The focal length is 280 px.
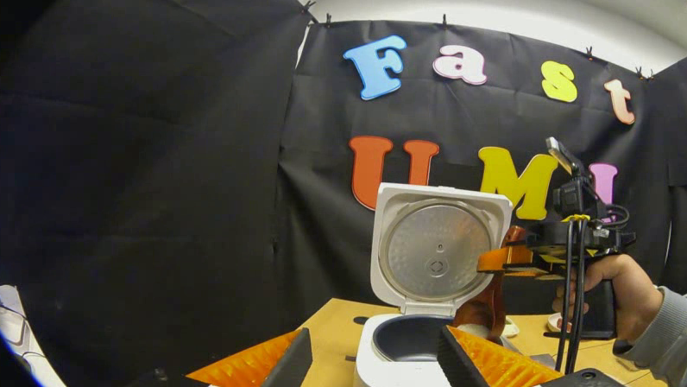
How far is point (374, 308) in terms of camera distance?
0.802 meters

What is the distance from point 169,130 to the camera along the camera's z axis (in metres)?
0.620

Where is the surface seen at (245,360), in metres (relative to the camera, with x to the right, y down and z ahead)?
(-0.049, 0.084, 0.099)

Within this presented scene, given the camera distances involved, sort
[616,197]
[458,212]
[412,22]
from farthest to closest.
[412,22] → [616,197] → [458,212]

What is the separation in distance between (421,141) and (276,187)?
22.15 inches

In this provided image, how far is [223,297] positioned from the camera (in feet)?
2.554

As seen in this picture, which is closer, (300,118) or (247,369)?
(247,369)

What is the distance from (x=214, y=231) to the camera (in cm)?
77.3

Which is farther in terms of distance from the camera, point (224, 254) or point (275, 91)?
point (275, 91)

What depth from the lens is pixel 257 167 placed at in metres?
0.925

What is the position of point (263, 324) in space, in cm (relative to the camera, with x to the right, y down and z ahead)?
(-32.3, 54.9, 91.0)

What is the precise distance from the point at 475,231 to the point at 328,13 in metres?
1.375

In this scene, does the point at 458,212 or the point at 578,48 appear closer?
the point at 458,212

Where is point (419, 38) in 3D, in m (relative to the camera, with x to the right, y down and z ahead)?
(0.293, -0.764, 0.978)

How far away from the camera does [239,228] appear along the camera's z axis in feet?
2.820

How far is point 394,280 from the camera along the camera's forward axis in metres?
0.464

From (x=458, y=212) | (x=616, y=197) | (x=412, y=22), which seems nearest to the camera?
(x=458, y=212)

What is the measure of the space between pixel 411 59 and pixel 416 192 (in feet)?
2.778

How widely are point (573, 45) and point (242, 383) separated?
5.484 feet

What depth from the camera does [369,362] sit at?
23.7 cm

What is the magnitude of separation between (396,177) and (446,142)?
233mm

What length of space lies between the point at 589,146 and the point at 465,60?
2.142 feet

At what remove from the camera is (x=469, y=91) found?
2.994 feet
